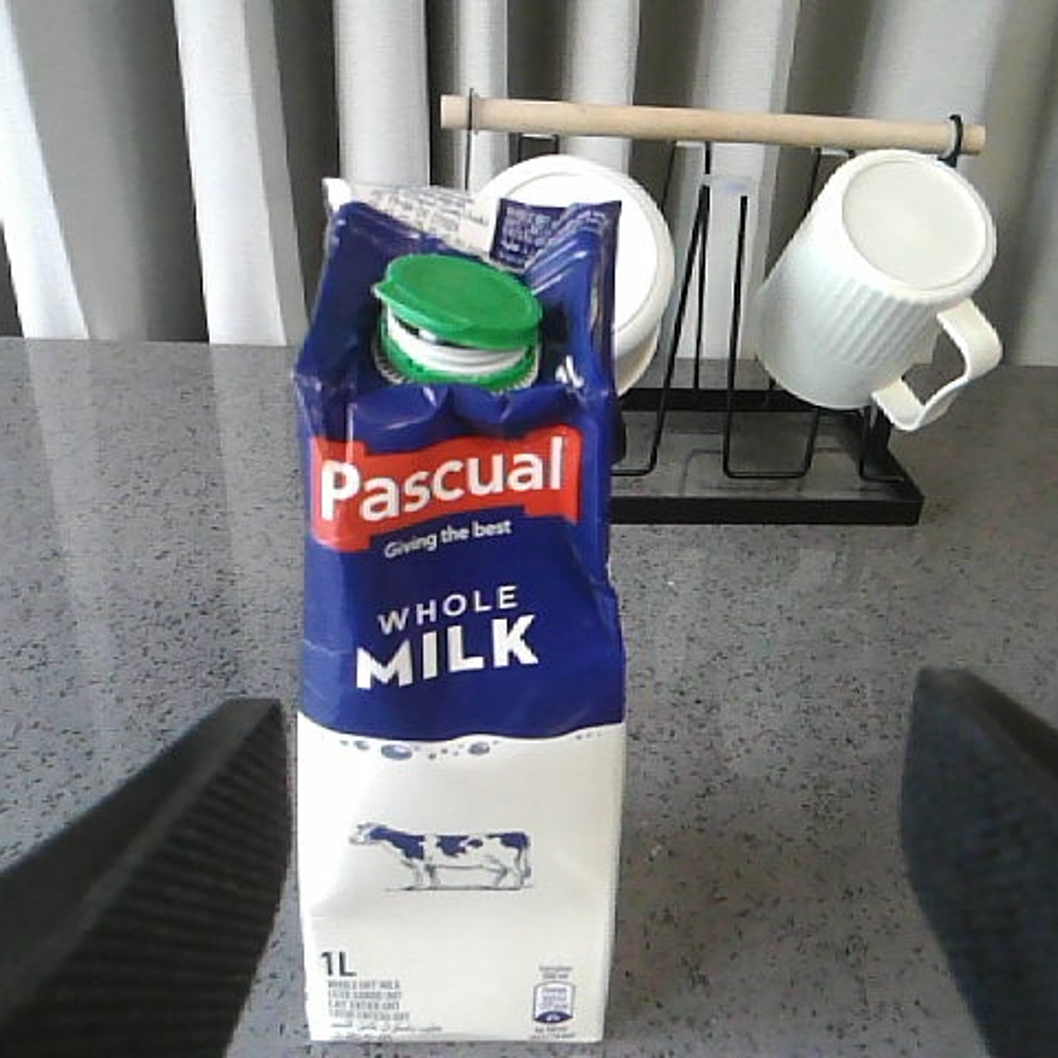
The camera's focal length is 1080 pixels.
Do you know how wide the cup located at (889, 254) is (m)? Digits only.
Answer:
0.096
What's the z-distance of the cup located at (889, 254) from the camera (m)? Digits only.
Answer:
0.433
